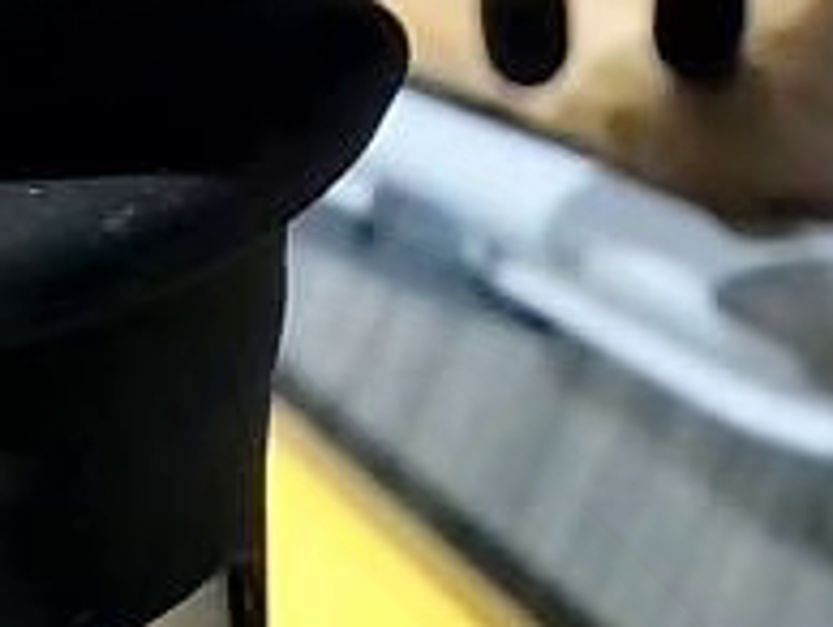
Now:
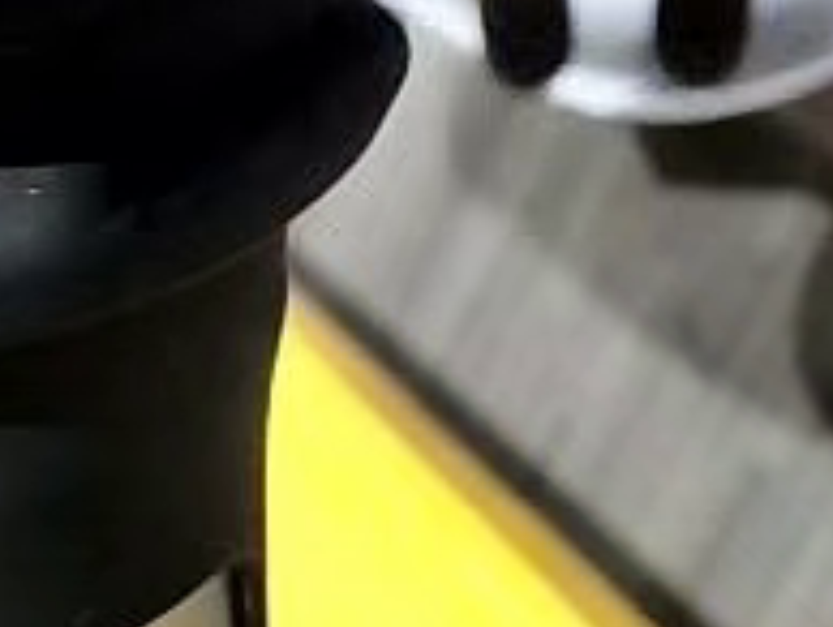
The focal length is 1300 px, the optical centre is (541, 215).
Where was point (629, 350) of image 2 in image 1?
[757, 548]
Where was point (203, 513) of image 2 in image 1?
on the gripper
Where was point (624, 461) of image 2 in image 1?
out of view
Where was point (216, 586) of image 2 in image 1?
on the gripper
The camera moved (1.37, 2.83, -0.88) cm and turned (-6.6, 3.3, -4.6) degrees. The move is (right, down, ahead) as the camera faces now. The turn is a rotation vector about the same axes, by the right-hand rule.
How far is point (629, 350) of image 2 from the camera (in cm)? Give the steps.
In image 1: (757, 548)
Lens distortion: small
Without the rotation = (757, 548) rotated by (6.6, -3.3, 4.6) degrees = (656, 403)
Shift in y = 403 - 350 = 53 px
Pixels from centre = 403 - 215 = 188 px
Depth = (focal length * move down - pixels from centre * move ahead) / shift = (1300 * 2.83 - 188 * (-0.88)) / 53 = (3679 - (-165.44)) / 53 = 3844.44 / 53 = 72.5 cm
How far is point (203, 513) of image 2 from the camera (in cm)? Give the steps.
In image 1: it moves with the camera, so can't triangulate
Depth: about 7.8 cm
